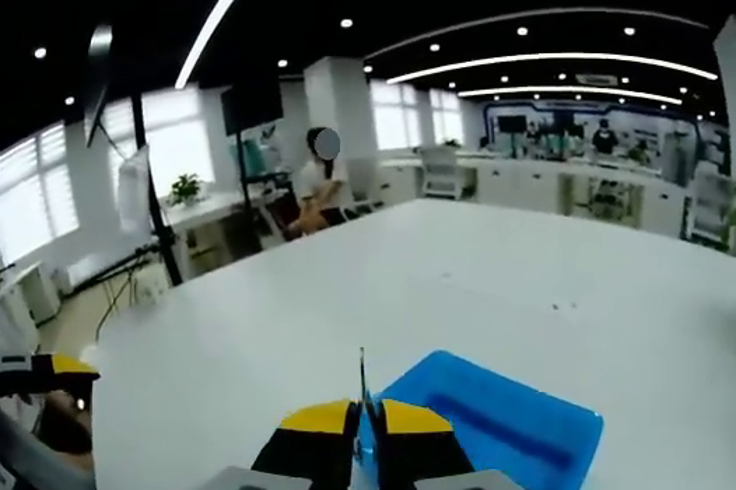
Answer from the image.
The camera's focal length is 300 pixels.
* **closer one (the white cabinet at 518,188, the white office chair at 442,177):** The white cabinet
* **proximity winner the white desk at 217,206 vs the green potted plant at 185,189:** The white desk
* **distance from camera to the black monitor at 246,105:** 162 centimetres
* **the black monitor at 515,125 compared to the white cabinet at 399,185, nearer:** The white cabinet
